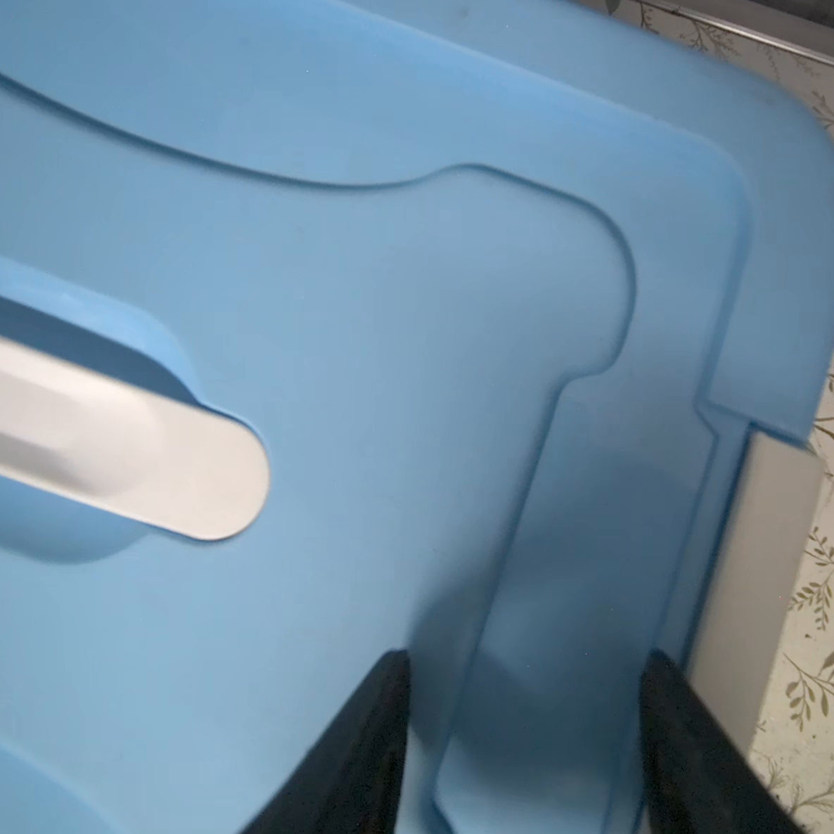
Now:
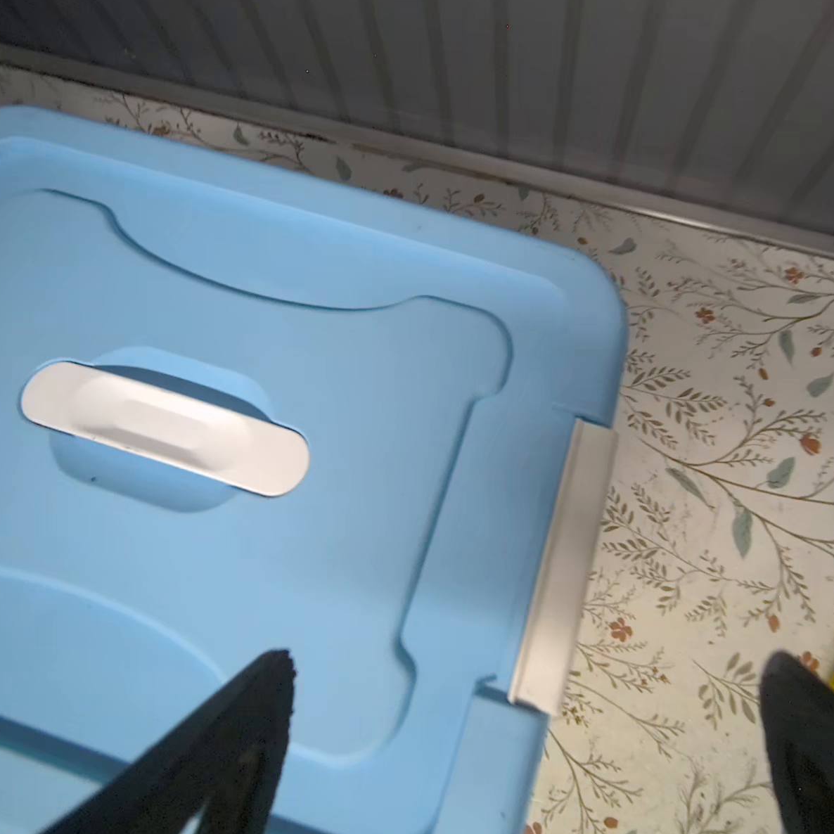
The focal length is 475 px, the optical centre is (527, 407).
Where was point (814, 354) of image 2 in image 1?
out of view
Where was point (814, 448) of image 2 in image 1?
out of view
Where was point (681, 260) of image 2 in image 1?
[831, 120]
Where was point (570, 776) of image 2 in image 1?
hidden
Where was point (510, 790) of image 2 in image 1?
out of view
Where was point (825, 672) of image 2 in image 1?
out of view
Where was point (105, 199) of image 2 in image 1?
out of view
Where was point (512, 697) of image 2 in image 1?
out of view
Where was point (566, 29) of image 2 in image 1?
out of view
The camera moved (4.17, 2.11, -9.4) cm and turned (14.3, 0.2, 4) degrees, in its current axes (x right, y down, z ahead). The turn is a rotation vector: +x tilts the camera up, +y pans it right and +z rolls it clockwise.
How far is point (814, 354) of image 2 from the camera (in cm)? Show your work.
Same point in image 1: out of view, so can't triangulate
Depth by eye ≈ 39.6 cm
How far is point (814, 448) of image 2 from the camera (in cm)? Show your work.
Same point in image 1: out of view, so can't triangulate
Depth by eye ≈ 36.9 cm
